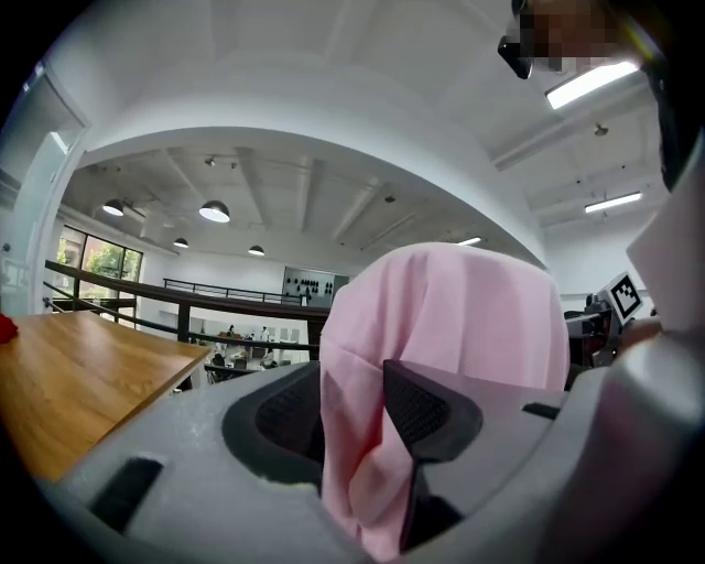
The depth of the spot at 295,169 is 332.0 cm.
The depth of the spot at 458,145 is 172.3 cm.
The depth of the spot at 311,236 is 747.2 cm.
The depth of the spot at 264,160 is 290.5 cm.
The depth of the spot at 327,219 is 584.6 cm.
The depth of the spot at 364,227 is 611.1 cm.
